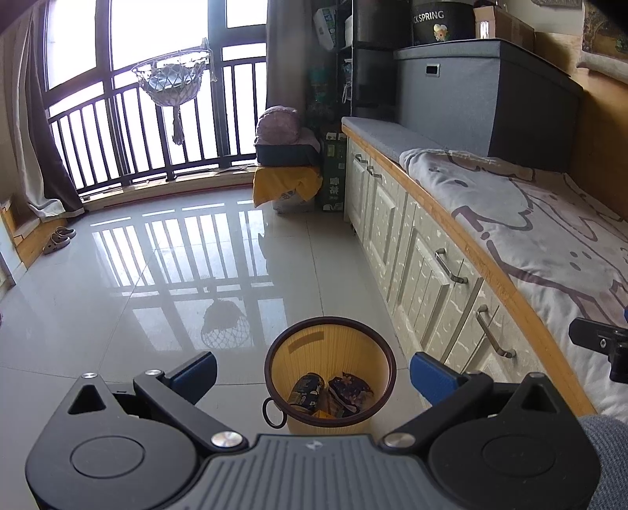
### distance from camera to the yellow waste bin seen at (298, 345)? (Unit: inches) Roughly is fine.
That's 24 in.

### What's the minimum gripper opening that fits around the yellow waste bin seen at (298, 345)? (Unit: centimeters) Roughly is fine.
24 cm or so.

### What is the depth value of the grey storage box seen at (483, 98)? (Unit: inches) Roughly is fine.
I'd estimate 21 in.

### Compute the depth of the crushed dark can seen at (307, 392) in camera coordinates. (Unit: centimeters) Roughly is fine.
It's about 63 cm away.

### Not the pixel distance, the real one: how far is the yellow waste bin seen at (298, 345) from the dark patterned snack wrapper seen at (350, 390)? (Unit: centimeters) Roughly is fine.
They're about 15 cm apart.

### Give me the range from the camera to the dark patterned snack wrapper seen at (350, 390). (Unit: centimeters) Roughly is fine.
The camera is 62 cm from the dark patterned snack wrapper seen at (350, 390).

